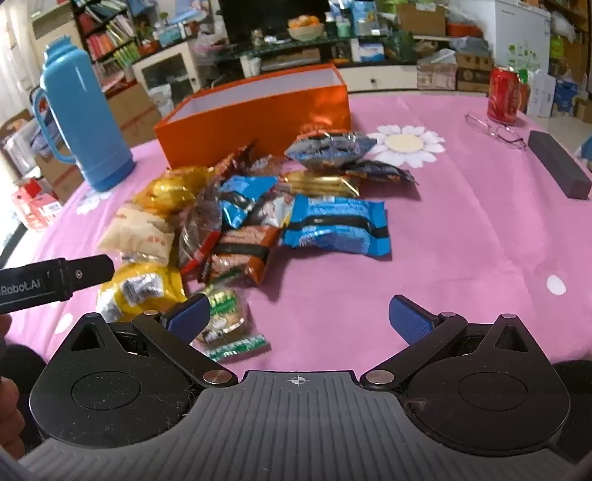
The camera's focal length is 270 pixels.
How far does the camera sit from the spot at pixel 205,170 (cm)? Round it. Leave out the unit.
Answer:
30
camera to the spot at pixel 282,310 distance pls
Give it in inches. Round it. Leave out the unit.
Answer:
9
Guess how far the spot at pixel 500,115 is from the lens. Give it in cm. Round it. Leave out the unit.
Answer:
39
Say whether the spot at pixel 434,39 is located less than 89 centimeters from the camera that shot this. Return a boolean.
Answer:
False
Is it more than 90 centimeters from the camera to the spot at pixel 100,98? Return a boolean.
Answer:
False
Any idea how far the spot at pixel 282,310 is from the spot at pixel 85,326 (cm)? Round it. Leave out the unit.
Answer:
17
